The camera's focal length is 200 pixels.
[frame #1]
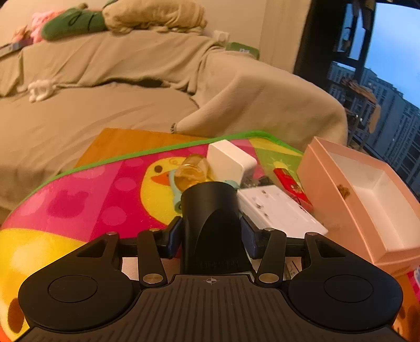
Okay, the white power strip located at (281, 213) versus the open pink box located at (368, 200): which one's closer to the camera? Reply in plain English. Pretty sure it's the white power strip.
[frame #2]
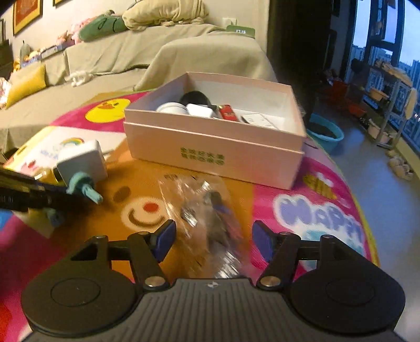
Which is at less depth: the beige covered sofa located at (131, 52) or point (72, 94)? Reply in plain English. Point (72, 94) sits closer.
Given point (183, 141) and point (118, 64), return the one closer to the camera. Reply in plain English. Point (183, 141) sits closer.
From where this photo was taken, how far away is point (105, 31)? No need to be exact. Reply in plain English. Somewhere near 80 cm.
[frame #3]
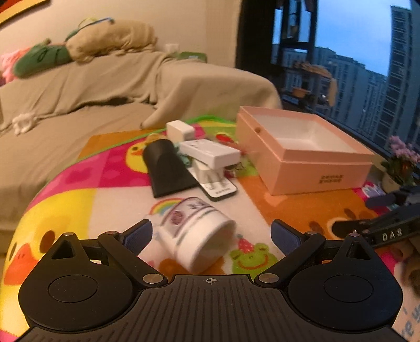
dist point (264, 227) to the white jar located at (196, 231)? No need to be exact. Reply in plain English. 10 cm or so.
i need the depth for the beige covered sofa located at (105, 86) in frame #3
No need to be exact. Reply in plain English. 82 cm or so.
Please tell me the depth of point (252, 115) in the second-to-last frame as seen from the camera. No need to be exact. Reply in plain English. 33 cm or so.
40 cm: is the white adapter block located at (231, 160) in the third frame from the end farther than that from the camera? No
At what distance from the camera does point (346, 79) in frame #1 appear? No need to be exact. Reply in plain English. About 163 cm.
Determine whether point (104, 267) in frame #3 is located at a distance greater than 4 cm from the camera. Yes
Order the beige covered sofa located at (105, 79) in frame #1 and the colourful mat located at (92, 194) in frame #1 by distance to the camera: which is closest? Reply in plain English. The colourful mat is nearer the lens.
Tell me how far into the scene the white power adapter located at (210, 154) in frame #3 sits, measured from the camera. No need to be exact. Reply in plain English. Depth: 23 cm.
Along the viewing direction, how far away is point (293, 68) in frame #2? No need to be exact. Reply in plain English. Estimated at 74 cm.
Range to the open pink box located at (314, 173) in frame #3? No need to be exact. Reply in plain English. Roughly 23 cm from the viewpoint.
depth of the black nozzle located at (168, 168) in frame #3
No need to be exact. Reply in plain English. I'd say 24 cm.
